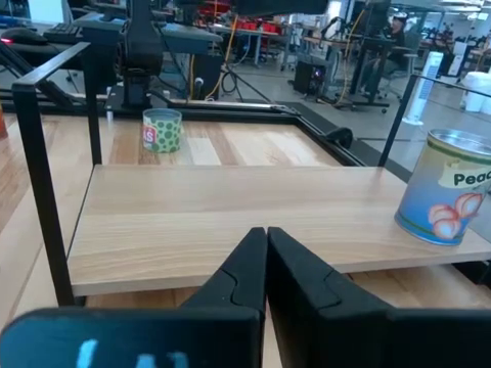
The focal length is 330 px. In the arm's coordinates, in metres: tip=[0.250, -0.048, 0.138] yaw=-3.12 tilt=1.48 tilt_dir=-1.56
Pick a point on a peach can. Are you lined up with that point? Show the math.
Peach can: at (450, 189)
Going straight down, the gripper lands: below the picture
Offset right in the picture ≈ 0.198 m
Offset up in the picture ≈ 0.185 m
Picture right, in the arm's axes = (cos(yaw), sin(yaw)) = (cos(-3.12), sin(-3.12)) = (-1.000, -0.022)
Picture up, in the arm's axes = (-sin(yaw), cos(yaw)) = (0.022, -1.000)
Move = offset right × picture right + offset up × picture up = 0.198 × (-1.000, -0.022) + 0.185 × (0.022, -1.000) = (-0.194, -0.189) m
Target = tip + move = (0.250, -0.048) + (-0.194, -0.189) = (0.056, -0.237) m
Length of the move = √((-0.194)² + (-0.189)²) = 0.271 m
Lined up (within 0.02 m)? 0.271 ≥ 0.02, so no
